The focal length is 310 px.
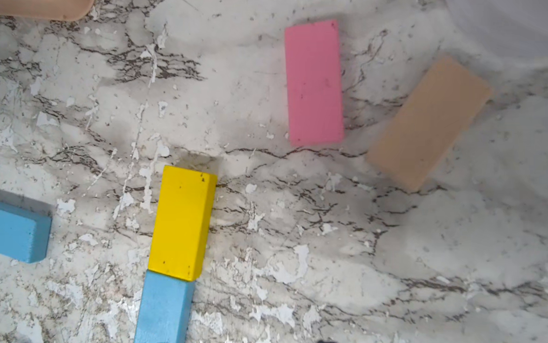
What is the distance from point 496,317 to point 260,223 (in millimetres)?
132

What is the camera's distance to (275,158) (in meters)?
0.192

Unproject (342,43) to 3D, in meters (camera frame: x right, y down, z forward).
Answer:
(0.038, -0.069, 0.191)

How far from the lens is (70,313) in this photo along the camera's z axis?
20.1 cm

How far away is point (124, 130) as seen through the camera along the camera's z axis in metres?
0.202

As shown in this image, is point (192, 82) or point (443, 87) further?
point (192, 82)

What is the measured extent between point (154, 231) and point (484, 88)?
0.188m

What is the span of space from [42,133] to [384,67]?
0.754ft

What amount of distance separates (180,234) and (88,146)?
0.303ft

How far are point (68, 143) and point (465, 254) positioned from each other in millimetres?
254

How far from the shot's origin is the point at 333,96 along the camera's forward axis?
17.5 centimetres

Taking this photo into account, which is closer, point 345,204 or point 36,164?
point 345,204

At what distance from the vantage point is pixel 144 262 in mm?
198

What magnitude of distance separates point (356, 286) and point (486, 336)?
0.224ft

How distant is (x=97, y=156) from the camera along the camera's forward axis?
0.667 ft

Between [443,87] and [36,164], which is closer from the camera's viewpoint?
[443,87]

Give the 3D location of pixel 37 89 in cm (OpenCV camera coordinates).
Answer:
(-17.1, -5.6, 21.0)

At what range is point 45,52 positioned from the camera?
21.1 cm

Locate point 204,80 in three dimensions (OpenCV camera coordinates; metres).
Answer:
(-0.045, -0.053, 0.198)

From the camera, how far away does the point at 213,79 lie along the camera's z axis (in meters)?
0.197

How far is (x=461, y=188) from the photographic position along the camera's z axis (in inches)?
7.15
